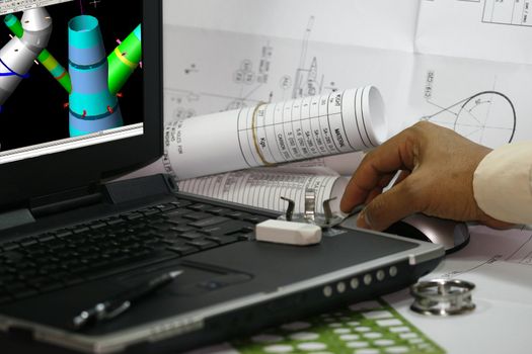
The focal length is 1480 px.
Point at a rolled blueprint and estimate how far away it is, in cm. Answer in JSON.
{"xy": [277, 133], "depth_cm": 175.8}
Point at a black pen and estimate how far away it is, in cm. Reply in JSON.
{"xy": [122, 300], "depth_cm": 125.6}
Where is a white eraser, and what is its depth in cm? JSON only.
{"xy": [288, 233], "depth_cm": 143.5}
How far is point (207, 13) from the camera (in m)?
2.042
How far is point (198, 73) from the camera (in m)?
2.051
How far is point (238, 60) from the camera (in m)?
2.026
